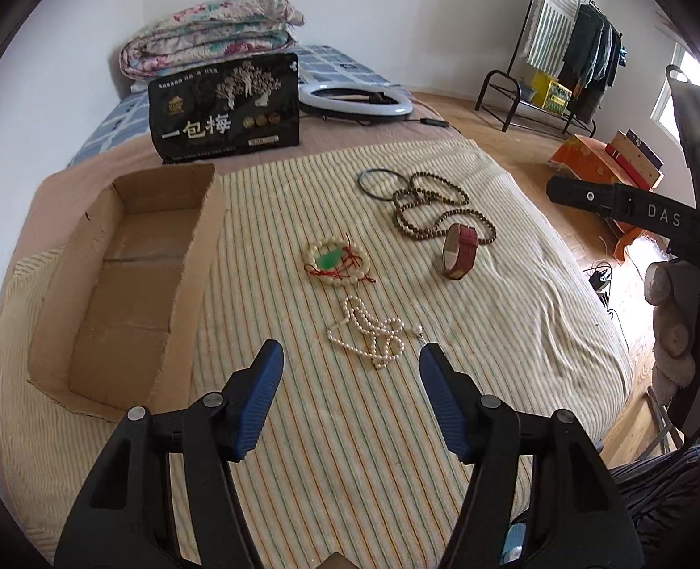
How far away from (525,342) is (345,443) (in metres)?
0.207

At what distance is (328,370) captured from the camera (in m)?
0.216

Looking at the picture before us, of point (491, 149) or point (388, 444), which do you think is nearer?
point (388, 444)

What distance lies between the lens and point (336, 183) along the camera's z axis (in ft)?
1.106

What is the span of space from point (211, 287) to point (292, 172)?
19.5 cm

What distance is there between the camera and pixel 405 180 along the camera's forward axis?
1.168 ft

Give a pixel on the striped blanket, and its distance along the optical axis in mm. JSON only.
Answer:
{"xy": [302, 441], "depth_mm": 182}

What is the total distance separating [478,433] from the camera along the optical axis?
6.4cm

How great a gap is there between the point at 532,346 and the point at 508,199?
0.826 ft

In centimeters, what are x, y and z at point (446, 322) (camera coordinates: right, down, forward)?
(9.3, 3.7, 25.2)

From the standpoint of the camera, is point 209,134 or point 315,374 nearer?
point 315,374

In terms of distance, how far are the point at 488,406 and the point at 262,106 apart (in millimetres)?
426

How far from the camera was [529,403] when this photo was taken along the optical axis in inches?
8.27

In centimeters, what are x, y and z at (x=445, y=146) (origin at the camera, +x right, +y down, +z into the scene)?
(17.7, -25.3, 44.0)

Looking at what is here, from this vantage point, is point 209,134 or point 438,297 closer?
point 438,297

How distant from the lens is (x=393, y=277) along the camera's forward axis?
0.894ft

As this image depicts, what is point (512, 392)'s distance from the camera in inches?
8.53

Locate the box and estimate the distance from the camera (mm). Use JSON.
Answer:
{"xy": [123, 280], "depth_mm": 223}

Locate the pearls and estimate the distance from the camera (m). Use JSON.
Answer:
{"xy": [370, 331], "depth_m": 0.239}

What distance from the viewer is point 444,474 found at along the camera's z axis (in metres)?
0.175
